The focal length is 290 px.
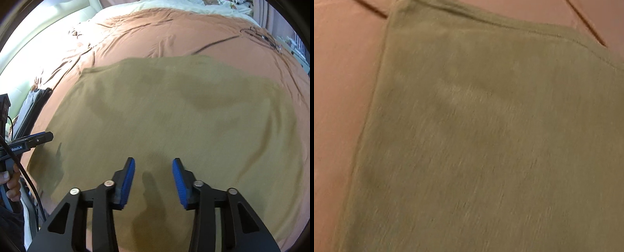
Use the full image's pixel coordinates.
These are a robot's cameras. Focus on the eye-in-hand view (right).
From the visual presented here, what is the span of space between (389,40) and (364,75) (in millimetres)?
40

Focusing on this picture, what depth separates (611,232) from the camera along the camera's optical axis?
0.562 ft

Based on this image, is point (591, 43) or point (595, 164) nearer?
point (595, 164)

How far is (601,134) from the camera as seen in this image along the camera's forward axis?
22.4cm

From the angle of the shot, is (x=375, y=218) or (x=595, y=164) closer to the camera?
(x=375, y=218)

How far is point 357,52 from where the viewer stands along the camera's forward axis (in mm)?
214

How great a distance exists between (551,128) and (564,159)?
0.082 feet

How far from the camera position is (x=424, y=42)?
0.748 feet

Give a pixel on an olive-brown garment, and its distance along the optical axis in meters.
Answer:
[515,155], 0.184 meters

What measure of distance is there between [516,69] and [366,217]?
0.165 metres

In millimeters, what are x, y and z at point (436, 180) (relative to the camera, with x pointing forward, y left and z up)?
(158, 18, -30)

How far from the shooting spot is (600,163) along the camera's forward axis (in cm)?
20.4

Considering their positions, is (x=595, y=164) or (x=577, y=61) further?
(x=577, y=61)

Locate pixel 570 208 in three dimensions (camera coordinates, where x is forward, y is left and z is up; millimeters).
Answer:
(173, -65, -49)

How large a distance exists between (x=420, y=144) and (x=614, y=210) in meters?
0.139

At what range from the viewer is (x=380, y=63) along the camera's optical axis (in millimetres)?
207

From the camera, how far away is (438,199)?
0.498ft

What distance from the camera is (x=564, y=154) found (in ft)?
0.648
